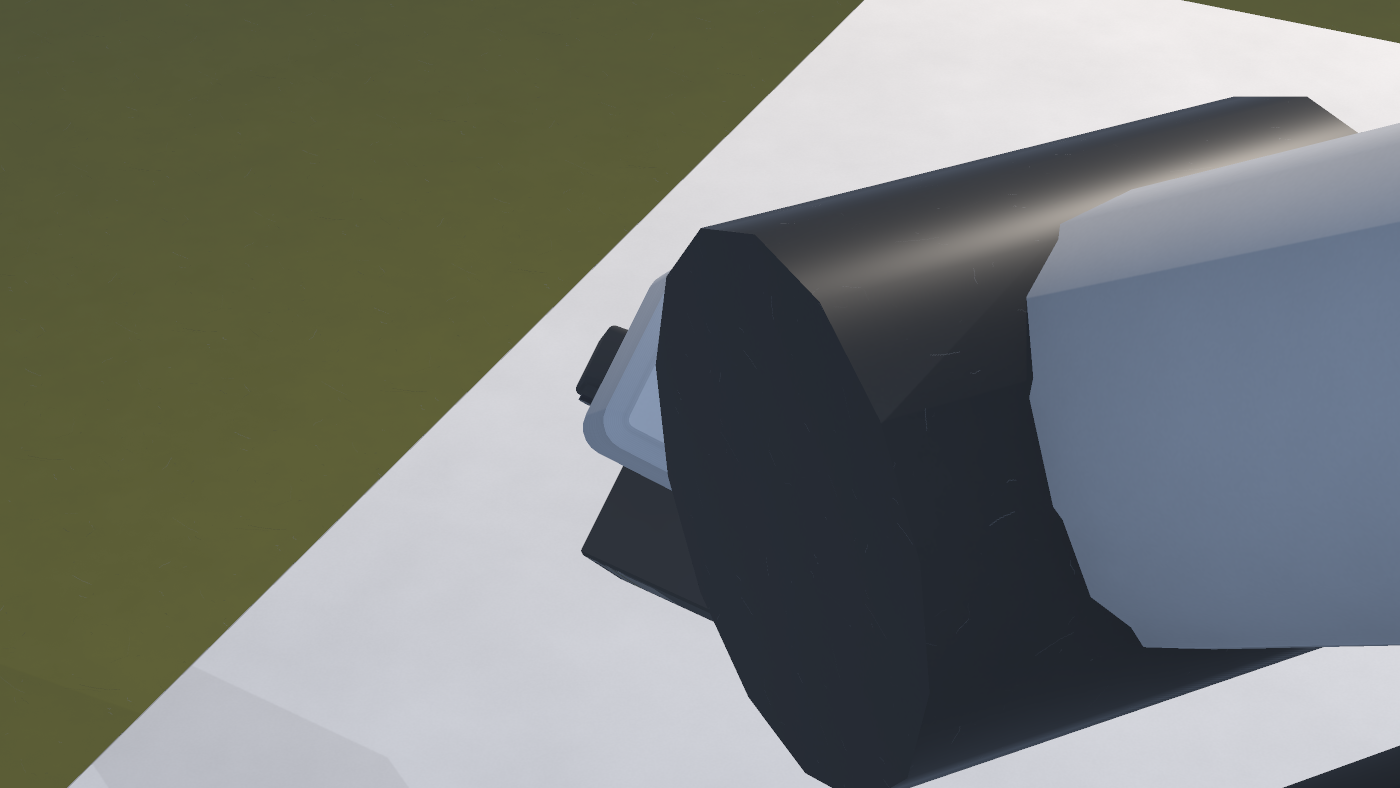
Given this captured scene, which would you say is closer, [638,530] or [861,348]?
[861,348]

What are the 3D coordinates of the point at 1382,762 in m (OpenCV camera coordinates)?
(0.114, 0.062, 0.446)

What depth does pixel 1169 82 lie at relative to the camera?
3.816 feet

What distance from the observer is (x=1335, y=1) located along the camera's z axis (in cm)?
277.8

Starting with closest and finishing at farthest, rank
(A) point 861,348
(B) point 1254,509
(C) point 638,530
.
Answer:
(B) point 1254,509, (A) point 861,348, (C) point 638,530

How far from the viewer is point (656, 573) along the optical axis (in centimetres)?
70.5

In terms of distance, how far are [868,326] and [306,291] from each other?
1.929m

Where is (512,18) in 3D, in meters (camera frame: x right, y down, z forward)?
(-0.193, -0.387, 2.752)

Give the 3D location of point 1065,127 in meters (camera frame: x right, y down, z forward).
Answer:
(0.155, -0.113, 1.129)

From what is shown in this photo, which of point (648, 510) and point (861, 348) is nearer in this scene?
point (861, 348)

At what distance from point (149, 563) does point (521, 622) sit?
1192 mm

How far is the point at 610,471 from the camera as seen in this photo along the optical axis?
924 millimetres

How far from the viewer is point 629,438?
23.57 inches

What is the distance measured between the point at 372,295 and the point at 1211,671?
1.891 meters

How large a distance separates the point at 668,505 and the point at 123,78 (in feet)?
6.703

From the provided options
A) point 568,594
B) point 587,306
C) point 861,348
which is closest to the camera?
point 861,348

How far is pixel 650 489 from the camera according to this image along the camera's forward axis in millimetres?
713

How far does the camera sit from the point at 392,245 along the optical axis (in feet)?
7.790

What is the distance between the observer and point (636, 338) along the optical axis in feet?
2.006

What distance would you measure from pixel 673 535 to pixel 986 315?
0.292 metres

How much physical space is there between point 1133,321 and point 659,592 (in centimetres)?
32.8

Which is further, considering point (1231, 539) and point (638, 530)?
point (638, 530)

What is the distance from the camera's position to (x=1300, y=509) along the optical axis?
0.374 meters
